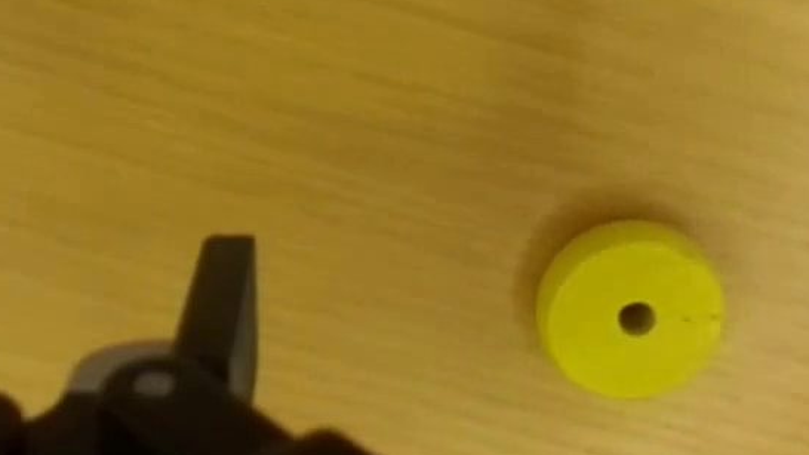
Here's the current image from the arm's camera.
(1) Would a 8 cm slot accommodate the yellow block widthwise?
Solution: yes
